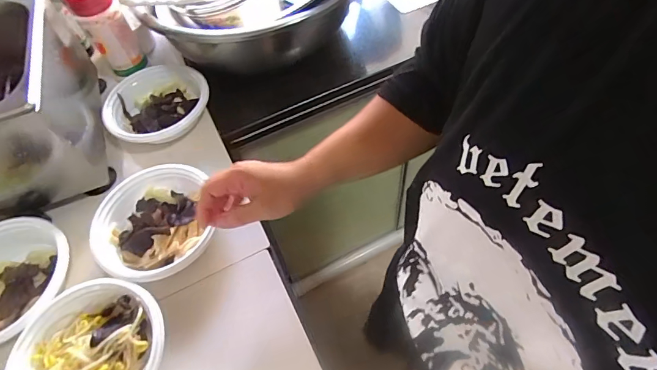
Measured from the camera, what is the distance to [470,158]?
0.232 metres

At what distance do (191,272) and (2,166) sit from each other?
0.410 metres

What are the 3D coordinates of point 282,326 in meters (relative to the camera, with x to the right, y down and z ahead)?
(-0.056, 0.172, 0.485)

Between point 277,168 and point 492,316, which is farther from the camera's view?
point 277,168

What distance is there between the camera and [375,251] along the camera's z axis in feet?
4.219

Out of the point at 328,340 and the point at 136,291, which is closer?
the point at 136,291

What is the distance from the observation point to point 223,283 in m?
0.492

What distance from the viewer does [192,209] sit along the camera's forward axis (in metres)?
0.515

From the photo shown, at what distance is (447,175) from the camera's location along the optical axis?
0.828 feet

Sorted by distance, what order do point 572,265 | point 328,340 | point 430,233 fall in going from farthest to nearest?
point 328,340, point 430,233, point 572,265

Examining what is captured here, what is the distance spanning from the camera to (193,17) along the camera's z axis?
0.631 m

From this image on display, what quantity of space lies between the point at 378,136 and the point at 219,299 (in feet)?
0.922

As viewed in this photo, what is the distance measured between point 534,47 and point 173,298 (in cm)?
45.5

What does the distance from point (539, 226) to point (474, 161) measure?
1.99 inches

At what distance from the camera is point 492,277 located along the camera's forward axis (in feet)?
0.725

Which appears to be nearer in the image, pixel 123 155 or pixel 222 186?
pixel 222 186

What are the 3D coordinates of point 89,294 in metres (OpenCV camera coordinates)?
(-0.273, 0.125, 0.456)

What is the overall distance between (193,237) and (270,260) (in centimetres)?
10.0

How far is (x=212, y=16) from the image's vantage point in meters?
0.631

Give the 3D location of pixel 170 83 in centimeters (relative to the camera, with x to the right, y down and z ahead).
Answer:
(-25.9, -16.8, 65.7)

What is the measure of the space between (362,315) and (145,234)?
0.906 m

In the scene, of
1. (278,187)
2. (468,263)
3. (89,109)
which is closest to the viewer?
(468,263)

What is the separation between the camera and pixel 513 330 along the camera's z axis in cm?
21.3
